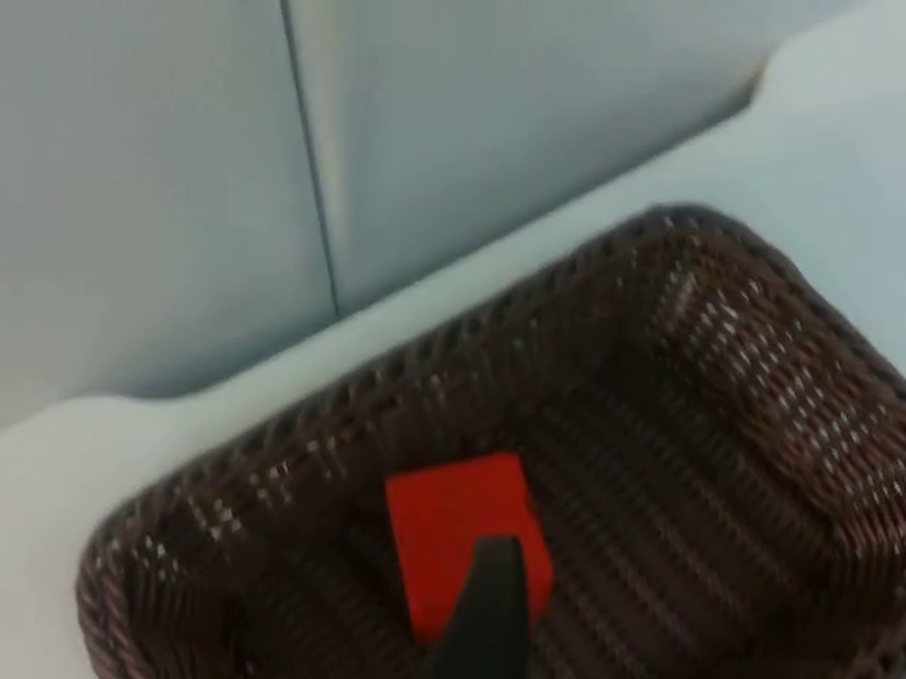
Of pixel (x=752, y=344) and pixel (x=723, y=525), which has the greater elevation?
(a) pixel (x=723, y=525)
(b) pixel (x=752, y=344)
b

